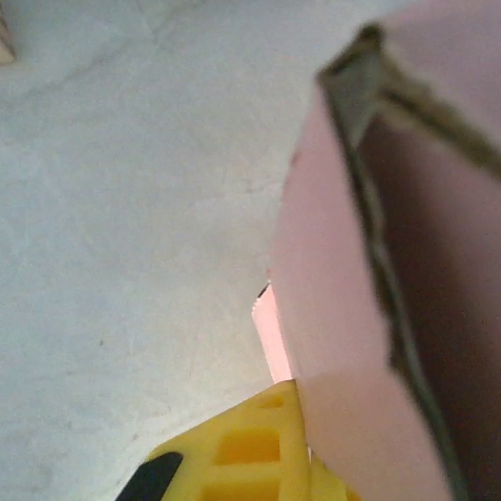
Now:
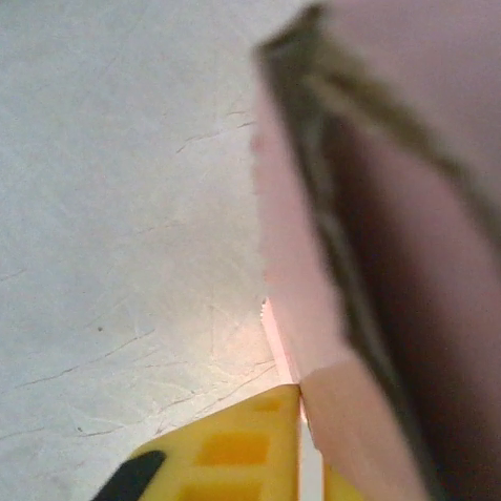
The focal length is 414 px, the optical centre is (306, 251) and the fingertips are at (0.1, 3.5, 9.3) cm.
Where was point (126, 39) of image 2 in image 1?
[163, 114]
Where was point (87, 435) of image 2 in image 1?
[75, 430]
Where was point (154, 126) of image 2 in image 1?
[173, 184]
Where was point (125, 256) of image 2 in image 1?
[132, 286]
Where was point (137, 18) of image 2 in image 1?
[174, 99]
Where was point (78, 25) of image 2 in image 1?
[127, 100]
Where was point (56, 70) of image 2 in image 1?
[104, 132]
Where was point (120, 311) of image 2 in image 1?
[121, 330]
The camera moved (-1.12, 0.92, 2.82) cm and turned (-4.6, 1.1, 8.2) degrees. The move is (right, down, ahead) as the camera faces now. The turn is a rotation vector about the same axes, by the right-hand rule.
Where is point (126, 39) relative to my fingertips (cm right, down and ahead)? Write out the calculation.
In image 1: (163, 114)
Lens distortion: small
Without the rotation = (163, 114) rotated by (4.6, -1.1, -8.2) degrees = (129, 98)
Shift in y = 98 − 39 = 59 px
Pixels from centre = 98 − 251 = -153 px
Depth = (focal length × move down − pixels from centre × move ahead) ÷ shift = (414 × 0.92 − (-153) × 2.82) ÷ 59 = (380.88 − (-431.46)) ÷ 59 = 812.34 ÷ 59 = 13.8 cm
Right of the camera ≈ -6.1 cm
Down from the camera ≈ -7.2 cm
Offset = (right, down, depth) − fingertips = (-6.1, -7.2, 13.8) − (0.1, 3.5, 9.3) = (-6.2, -10.7, 4.5) cm
Would the fingertips close on that exact spot? no
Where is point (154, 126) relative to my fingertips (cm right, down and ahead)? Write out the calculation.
In image 1: (173, 184)
Lens distortion: small
Without the rotation = (173, 184) rotated by (4.6, -1.1, -8.2) degrees = (151, 170)
Shift in y = 170 − 126 = 44 px
Pixels from centre = 170 − 251 = -81 px
Depth = (focal length × move down − pixels from centre × move ahead) ÷ shift = (414 × 0.92 − (-81) × 2.82) ÷ 44 = (380.88 − (-228.42)) ÷ 44 = 609.3 ÷ 44 = 13.8 cm
Right of the camera = (x − centre x) × depth ÷ focal length = (154 − 306) × 13.8 ÷ 414 = -5.1 cm
Down from the camera = (y − centre y) × depth ÷ focal length = (126 − 251) × 13.8 ÷ 414 = -4.2 cm
Offset = (right, down, depth) − fingertips = (-5.1, -4.2, 13.8) − (0.1, 3.5, 9.3) = (-5.2, -7.7, 4.5) cm
Would the fingertips close on that exact spot? no
